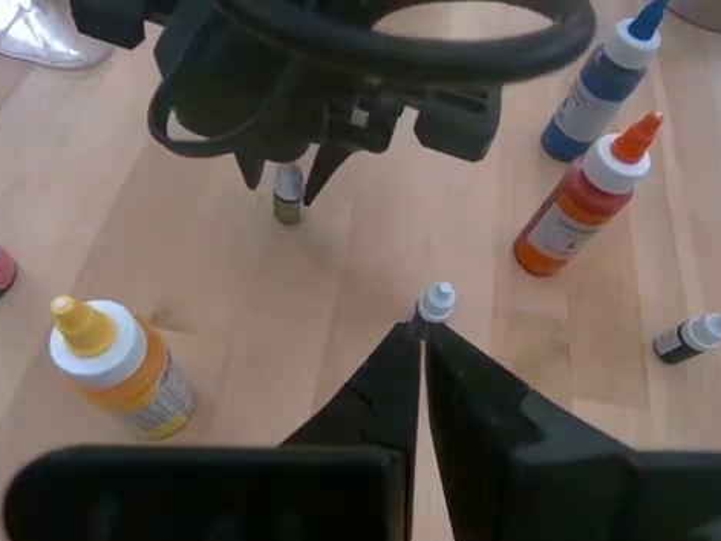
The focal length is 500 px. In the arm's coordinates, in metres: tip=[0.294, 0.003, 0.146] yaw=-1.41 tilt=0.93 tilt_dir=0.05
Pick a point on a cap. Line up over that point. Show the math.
Cap: pixel (435, 305)
Spot straight below the gripper: (343, 482)
Offset right in the image ≈ 0.040 m
Offset up in the image ≈ 0.078 m
Image right, in the arm's axes = (cos(yaw), sin(yaw)) = (cos(-1.41), sin(-1.41)) = (0.160, -0.987)
Image up, in the arm's axes = (-sin(yaw), cos(yaw)) = (0.987, 0.160)
Move = offset right × image right + offset up × image up = 0.040 × (0.160, -0.987) + 0.078 × (0.987, 0.160) = (0.083, -0.027) m
New position = tip + move = (0.294, 0.003) + (0.083, -0.027) = (0.377, -0.024) m
Length of the move = √(0.083² + (-0.027)²) = 0.087 m
Lined up already (within 0.02 m)? 0.087 ≥ 0.02, so no
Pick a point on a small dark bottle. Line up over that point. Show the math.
Small dark bottle: pixel (700, 331)
Spot straight below the gripper: (343, 482)
Offset right in the image ≈ 0.188 m
Offset up in the image ≈ 0.074 m
Image right, in the arm's axes = (cos(yaw), sin(yaw)) = (cos(-1.41), sin(-1.41)) = (0.160, -0.987)
Image up, in the arm's axes = (-sin(yaw), cos(yaw)) = (0.987, 0.160)
Move = offset right × image right + offset up × image up = 0.188 × (0.160, -0.987) + 0.074 × (0.987, 0.160) = (0.103, -0.174) m
New position = tip + move = (0.294, 0.003) + (0.103, -0.174) = (0.397, -0.171) m
Length of the move = √(0.103² + (-0.174)²) = 0.202 m
Lined up already (within 0.02 m)? 0.202 ≥ 0.02, so no
